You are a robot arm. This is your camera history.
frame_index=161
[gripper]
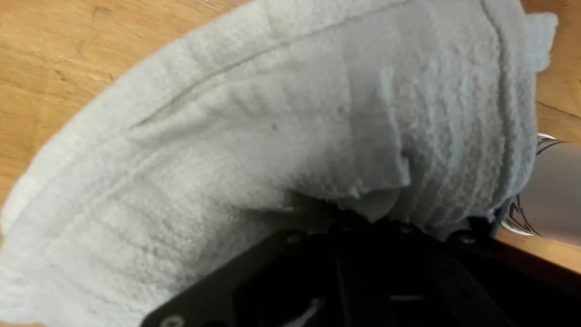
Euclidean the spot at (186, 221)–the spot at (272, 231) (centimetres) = 3
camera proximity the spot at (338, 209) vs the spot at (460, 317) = spot at (460, 317)
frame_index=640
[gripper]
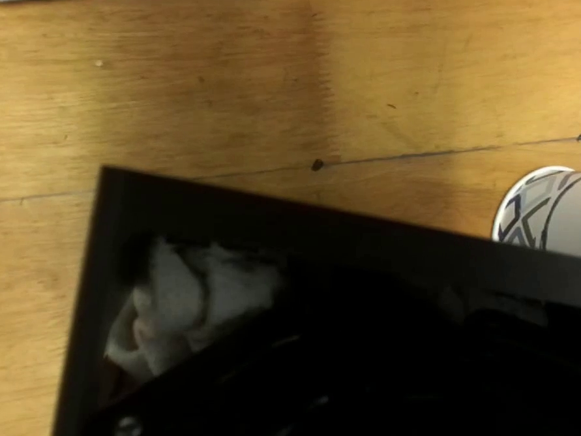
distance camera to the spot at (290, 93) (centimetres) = 22
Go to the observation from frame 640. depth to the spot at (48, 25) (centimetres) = 20
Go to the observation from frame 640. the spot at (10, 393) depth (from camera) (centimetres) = 20
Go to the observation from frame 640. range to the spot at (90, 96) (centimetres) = 20
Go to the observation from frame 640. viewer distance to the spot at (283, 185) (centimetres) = 22
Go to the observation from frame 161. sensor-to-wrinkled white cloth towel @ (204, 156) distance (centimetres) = 13
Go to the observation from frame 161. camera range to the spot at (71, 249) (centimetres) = 13
